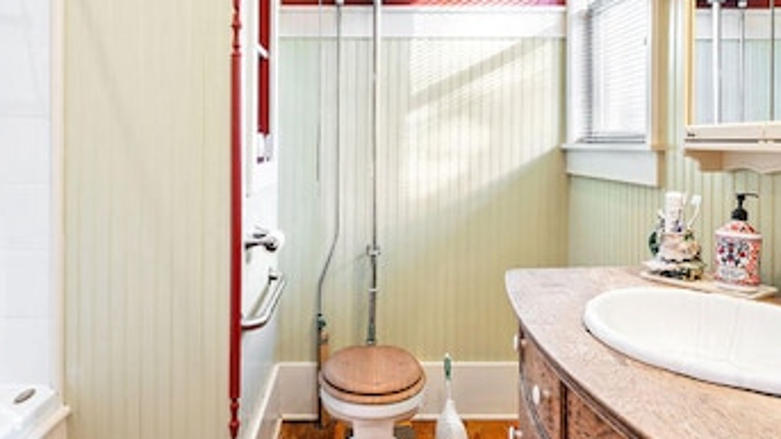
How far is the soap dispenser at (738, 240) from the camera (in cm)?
134.0
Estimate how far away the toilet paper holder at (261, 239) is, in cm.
195.8
